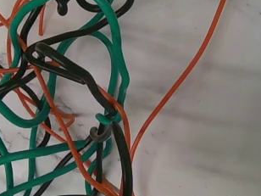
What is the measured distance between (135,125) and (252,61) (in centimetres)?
5.4

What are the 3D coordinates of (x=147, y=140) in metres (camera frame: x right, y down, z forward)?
(0.007, 0.018, 0.142)

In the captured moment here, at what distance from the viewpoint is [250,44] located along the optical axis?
124 millimetres

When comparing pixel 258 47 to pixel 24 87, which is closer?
pixel 258 47

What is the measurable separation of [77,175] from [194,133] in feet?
0.201

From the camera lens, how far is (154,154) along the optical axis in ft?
0.460

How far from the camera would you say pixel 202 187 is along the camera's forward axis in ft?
0.425

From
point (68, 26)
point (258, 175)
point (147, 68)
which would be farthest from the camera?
point (68, 26)

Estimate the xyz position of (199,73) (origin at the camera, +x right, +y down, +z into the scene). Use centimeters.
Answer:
(2.7, -1.0, 13.3)

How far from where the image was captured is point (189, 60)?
13.5cm

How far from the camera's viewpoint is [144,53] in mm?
145

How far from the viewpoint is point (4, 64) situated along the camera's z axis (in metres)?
0.188

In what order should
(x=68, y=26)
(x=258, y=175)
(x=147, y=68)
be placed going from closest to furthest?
(x=258, y=175) → (x=147, y=68) → (x=68, y=26)

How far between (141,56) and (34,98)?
0.063m

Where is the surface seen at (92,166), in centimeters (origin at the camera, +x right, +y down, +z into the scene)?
(-1.7, 3.0, 14.8)

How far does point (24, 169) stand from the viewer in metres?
0.176

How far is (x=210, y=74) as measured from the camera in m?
0.131

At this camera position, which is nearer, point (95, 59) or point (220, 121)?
point (220, 121)

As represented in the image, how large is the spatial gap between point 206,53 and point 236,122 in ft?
0.096

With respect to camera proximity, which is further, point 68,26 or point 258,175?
point 68,26

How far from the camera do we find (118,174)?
0.147 metres
